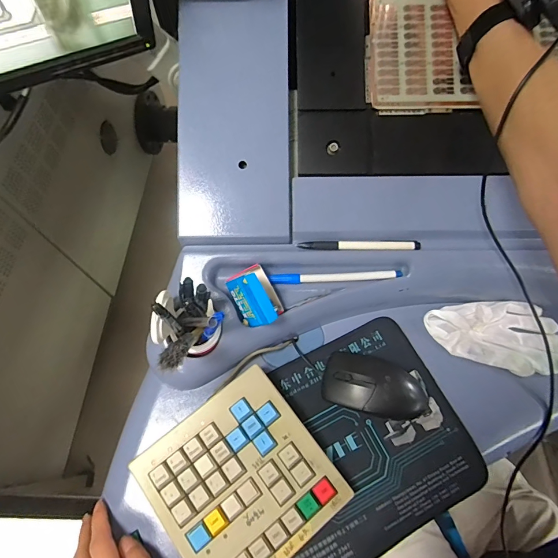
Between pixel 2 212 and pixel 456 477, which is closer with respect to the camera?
pixel 456 477

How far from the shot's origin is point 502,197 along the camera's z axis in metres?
0.38

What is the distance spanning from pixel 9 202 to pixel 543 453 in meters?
1.47

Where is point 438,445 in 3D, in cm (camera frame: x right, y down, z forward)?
(16.6, 17.4, 37.8)

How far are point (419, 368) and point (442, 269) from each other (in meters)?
0.12

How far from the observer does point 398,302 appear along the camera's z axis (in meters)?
0.42

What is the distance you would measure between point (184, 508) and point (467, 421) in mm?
316

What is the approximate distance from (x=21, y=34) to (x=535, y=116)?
46.3 centimetres

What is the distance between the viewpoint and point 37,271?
0.80 meters

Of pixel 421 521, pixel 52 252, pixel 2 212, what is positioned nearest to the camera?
pixel 421 521

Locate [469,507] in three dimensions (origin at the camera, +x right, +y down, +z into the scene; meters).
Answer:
(0.312, 0.375, 0.593)

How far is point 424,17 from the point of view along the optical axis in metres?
0.40

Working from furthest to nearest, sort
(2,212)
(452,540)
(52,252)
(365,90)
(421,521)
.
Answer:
(52,252) → (2,212) → (452,540) → (365,90) → (421,521)

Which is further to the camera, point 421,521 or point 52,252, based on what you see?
point 52,252

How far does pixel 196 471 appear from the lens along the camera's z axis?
34.3 centimetres

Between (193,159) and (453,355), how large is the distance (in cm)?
37.1

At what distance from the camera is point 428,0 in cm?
40.1

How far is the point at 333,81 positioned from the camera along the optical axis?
15.88 inches

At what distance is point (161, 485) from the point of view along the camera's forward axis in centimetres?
33.7

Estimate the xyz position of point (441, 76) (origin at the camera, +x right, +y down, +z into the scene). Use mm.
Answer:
(179, -223, 399)

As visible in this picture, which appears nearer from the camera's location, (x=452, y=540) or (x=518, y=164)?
(x=518, y=164)

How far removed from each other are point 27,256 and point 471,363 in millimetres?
841

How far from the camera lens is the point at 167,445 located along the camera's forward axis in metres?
0.35
